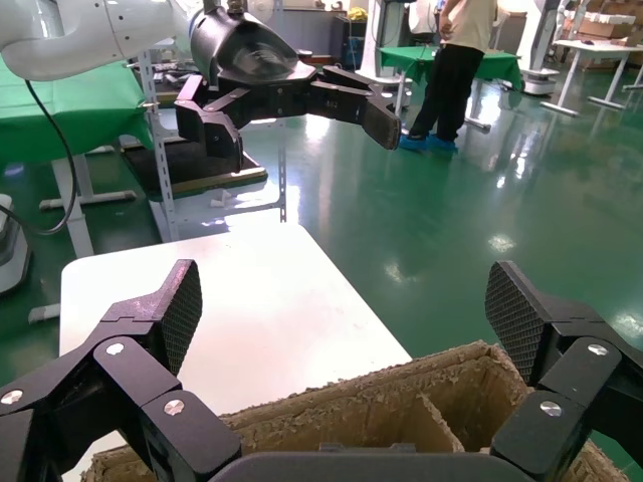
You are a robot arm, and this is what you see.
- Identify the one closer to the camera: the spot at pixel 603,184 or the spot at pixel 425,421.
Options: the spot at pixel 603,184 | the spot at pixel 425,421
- the spot at pixel 425,421
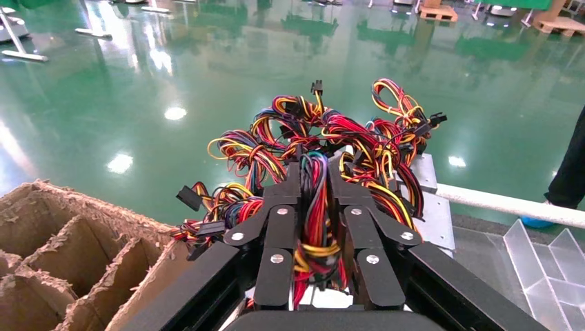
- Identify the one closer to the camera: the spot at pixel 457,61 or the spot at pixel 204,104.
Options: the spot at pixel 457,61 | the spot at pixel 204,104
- the spot at pixel 204,104
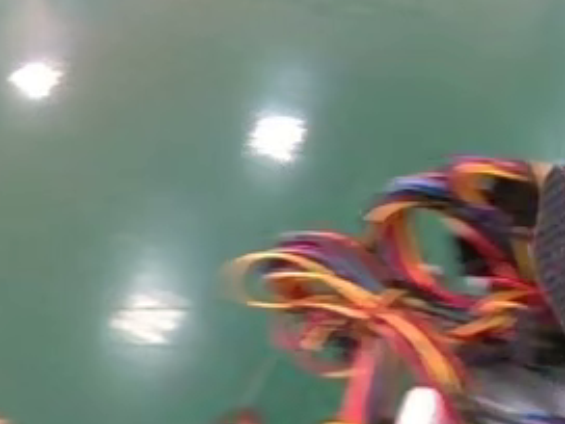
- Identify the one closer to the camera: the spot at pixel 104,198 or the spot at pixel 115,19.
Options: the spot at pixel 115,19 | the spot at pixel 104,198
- the spot at pixel 104,198
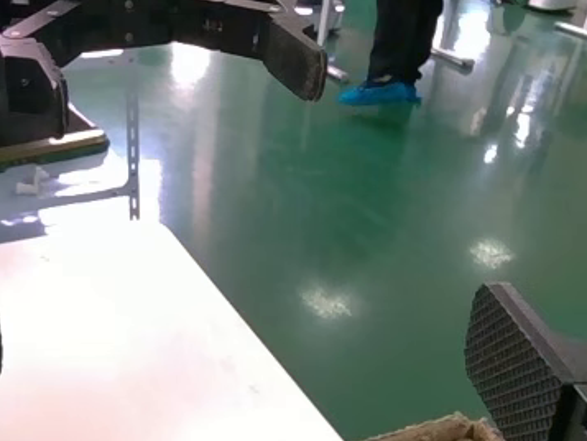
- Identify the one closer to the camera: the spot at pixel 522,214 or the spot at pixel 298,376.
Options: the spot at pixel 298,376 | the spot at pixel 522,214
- the spot at pixel 298,376
